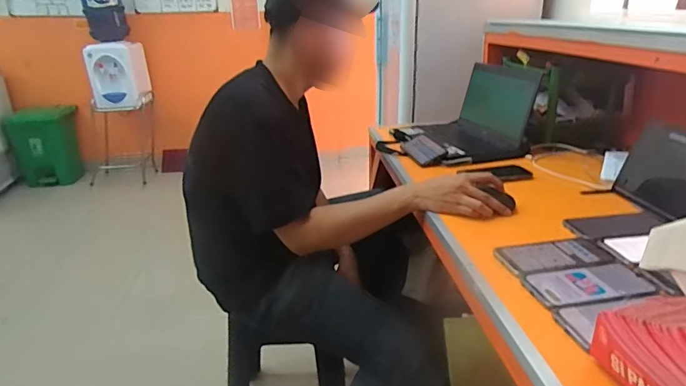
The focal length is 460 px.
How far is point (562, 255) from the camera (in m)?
0.721
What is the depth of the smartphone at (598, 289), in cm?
64.3
